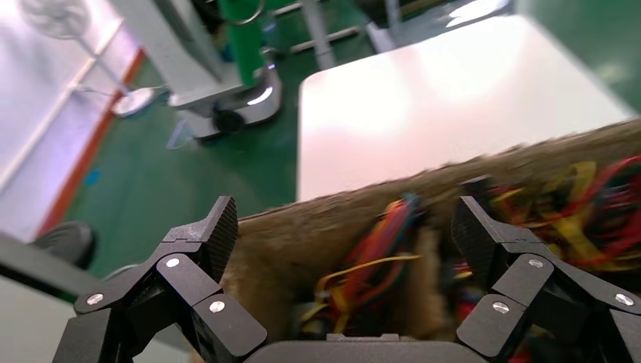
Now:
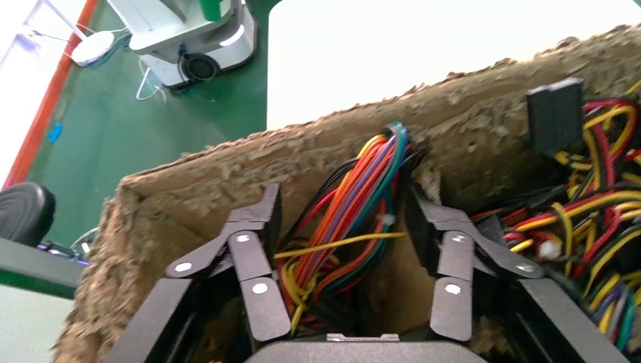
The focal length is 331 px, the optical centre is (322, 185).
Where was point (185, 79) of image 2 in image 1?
[214, 132]
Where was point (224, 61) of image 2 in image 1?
[250, 118]
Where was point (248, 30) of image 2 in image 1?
[275, 92]
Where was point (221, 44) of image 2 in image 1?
[249, 103]
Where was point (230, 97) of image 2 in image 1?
[255, 149]
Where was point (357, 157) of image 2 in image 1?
[386, 213]
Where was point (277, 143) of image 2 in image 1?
[334, 203]
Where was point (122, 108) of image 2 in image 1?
[155, 156]
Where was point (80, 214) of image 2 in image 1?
[107, 254]
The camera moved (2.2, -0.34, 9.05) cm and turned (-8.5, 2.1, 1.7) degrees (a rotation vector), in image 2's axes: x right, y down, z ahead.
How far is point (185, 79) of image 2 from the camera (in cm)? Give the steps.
In image 1: (214, 132)
Lens distortion: small
Without the rotation = (214, 132) rotated by (8.5, -2.1, -1.7) degrees = (194, 83)
Shift in x = 194 - 185 = 9 px, too small to triangulate
Estimated depth ≈ 185.4 cm
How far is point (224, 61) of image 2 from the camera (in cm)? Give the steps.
In image 1: (250, 118)
Lens distortion: small
Without the rotation = (250, 118) rotated by (8.5, -2.1, -1.7) degrees = (231, 67)
Shift in x = 231 - 224 = 7 px, too small to triangulate
Estimated depth ≈ 179.8 cm
